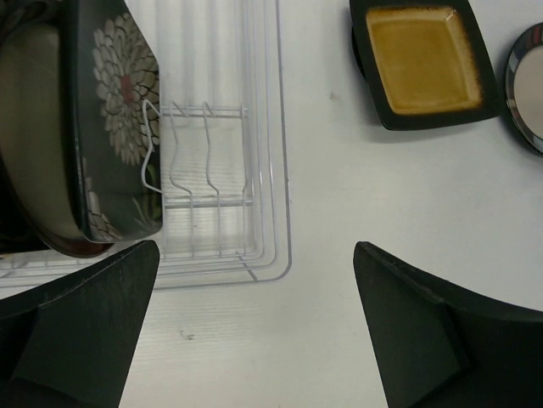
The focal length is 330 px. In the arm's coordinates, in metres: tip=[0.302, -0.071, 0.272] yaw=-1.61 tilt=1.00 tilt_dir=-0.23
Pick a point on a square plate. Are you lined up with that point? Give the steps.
Square plate: at (428, 71)
Where the gripper would land, going straight down: (205, 241)
Gap right in the image ≈ 0.295 m
Gap up in the image ≈ 0.233 m
Image right, in the arm's axes = (cos(yaw), sin(yaw)) = (cos(-1.61), sin(-1.61)) = (-0.039, -0.999)
Image up, in the arm's axes = (-sin(yaw), cos(yaw)) = (0.999, -0.039)
Move = gap right × image right + gap up × image up = 0.295 × (-0.039, -0.999) + 0.233 × (0.999, -0.039) = (0.221, -0.304) m
New position = tip + move = (0.302, -0.071) + (0.221, -0.304) = (0.523, -0.375) m
Length of the move = √(0.221² + (-0.304)²) = 0.376 m
Lined up (within 0.02 m)? 0.376 ≥ 0.02, so no
